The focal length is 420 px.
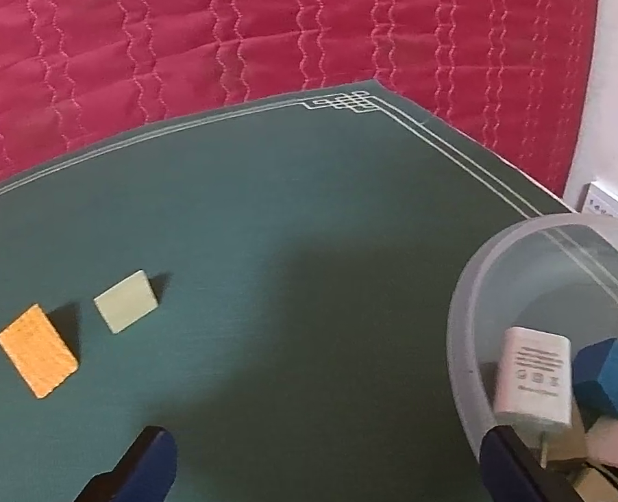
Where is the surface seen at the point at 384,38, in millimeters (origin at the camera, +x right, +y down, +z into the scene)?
(94, -284, 503)

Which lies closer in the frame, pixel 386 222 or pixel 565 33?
pixel 386 222

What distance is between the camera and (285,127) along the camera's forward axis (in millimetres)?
407

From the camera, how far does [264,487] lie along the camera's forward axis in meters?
0.143

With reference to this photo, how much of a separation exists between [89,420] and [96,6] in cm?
41.8

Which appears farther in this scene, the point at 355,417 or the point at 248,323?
the point at 248,323

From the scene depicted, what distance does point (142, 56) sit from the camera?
41.5 cm

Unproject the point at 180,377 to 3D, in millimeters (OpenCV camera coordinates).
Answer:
(-61, 58, 186)

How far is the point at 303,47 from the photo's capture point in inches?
18.86

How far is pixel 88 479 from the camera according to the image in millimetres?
144

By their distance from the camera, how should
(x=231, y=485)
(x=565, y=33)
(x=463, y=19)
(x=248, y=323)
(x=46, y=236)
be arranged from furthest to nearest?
(x=565, y=33) > (x=463, y=19) > (x=46, y=236) > (x=248, y=323) > (x=231, y=485)

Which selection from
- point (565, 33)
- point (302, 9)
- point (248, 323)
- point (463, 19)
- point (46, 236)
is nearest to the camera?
point (248, 323)

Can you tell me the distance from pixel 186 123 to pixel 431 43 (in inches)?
13.70

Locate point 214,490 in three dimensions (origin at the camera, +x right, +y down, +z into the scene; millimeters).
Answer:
(-38, 92, 142)

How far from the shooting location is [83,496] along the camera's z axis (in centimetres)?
7.0

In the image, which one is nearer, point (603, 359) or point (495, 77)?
point (603, 359)

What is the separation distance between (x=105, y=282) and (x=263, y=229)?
0.108 metres

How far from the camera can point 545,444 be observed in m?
0.123

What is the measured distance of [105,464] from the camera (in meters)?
0.150

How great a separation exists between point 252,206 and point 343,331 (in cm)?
13.1

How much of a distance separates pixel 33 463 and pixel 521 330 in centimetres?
22.6

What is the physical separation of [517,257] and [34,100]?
1.608 feet

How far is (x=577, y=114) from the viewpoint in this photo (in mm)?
695
